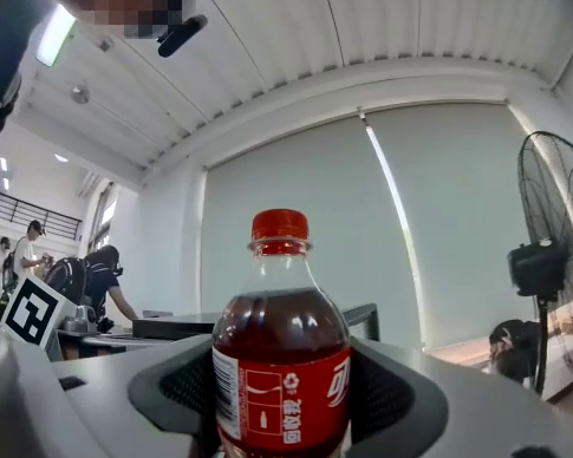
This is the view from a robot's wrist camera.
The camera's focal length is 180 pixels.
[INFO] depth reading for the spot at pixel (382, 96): 1.3 meters.
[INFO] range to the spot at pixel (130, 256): 1.9 meters.
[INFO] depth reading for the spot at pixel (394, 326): 0.9 meters.
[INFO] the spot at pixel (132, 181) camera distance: 2.1 meters.
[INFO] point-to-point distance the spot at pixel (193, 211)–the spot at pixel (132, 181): 1.4 meters.
